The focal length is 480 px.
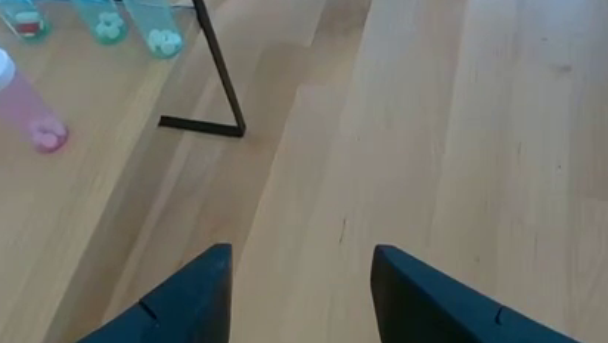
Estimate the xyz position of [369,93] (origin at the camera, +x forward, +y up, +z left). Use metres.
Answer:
(0.457, 0.072, -0.060)

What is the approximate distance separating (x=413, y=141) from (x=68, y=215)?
0.948 ft

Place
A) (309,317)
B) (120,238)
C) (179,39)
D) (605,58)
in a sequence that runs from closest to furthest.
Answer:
(179,39)
(309,317)
(120,238)
(605,58)

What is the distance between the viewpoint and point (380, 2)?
20.36 inches

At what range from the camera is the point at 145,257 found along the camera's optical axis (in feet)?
1.286

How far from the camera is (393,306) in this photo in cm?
9.2

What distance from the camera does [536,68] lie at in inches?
17.83

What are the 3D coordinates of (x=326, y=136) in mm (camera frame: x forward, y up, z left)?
(437, 31, -19)

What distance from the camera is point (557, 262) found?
36.2cm

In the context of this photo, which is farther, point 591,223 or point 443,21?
point 443,21

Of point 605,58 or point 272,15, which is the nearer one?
point 605,58

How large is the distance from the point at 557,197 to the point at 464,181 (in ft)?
0.226

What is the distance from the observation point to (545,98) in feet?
1.430

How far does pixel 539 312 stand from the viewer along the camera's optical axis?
34.5 cm

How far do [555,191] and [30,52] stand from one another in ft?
1.331

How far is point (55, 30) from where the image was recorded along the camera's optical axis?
0.327 m

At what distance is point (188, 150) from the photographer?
1.457ft

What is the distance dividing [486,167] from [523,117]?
0.062m

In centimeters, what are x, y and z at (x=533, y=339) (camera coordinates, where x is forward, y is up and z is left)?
(6.7, -2.3, -3.1)

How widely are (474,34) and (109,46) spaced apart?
13.45 inches

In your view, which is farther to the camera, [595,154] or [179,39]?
[595,154]

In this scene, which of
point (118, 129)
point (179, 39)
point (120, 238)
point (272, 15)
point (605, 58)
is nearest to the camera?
point (118, 129)

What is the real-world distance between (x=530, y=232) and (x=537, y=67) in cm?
16.6
